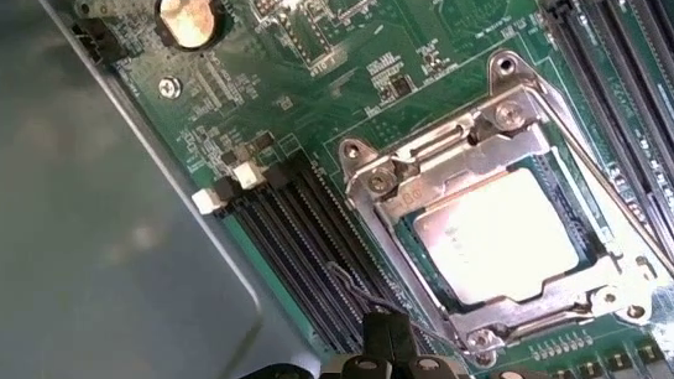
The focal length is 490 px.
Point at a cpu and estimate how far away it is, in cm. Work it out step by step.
Pixel: (497, 235)
Opposite edges: (441, 273), (557, 213)
Size in pixels = sqrt((557 - 441)^2 + (273 - 213)^2) = 131 px
Real size: about 4.3 cm
Distance = focal length * real size / size in pixels = 490 * 4.3 / 131 = 16.1 cm
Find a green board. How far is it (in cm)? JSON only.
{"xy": [327, 36], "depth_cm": 15.6}
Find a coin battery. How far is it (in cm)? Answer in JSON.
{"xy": [187, 14], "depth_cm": 15.9}
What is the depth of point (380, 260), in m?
0.18
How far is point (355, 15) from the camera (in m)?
0.15
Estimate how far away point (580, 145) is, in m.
0.15
